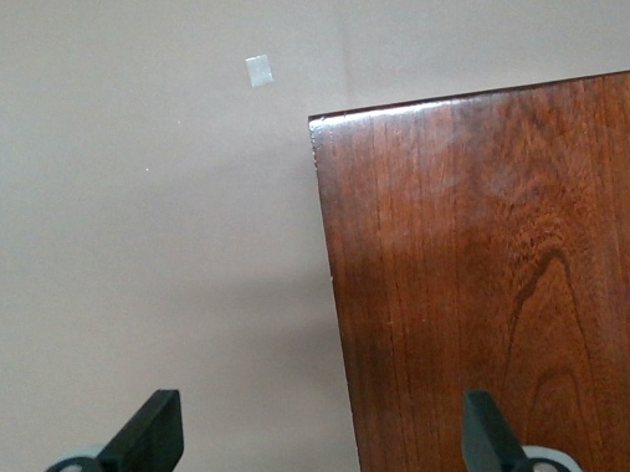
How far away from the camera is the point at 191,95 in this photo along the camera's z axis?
20.85 inches

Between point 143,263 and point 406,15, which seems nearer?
point 406,15

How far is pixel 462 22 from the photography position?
0.50m

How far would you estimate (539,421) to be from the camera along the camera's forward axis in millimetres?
348

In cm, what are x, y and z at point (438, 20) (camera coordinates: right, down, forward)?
(13.0, -22.8, 50.5)

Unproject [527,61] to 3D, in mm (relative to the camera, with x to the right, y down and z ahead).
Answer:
(228, -187, 505)

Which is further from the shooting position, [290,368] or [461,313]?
[290,368]

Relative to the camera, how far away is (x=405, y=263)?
1.098ft

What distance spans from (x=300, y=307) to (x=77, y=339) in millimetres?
269

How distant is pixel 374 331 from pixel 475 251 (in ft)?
0.30

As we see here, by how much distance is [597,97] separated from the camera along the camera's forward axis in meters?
0.31

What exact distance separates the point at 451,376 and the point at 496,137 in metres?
0.17

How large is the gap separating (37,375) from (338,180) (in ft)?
1.59

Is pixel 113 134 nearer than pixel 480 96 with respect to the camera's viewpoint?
No

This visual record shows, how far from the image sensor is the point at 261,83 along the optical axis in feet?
1.72

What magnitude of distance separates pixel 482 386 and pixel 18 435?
56.9 cm

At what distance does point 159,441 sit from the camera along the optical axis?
138mm

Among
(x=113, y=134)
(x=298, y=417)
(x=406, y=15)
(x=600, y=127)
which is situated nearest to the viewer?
(x=600, y=127)

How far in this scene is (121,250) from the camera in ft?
1.84

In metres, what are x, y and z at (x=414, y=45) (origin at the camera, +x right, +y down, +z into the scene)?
(0.106, -0.203, 0.510)

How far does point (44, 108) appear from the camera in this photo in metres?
0.54

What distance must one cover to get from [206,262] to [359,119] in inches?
11.86

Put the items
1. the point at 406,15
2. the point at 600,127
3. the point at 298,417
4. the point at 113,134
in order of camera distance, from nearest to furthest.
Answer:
the point at 600,127 → the point at 406,15 → the point at 113,134 → the point at 298,417
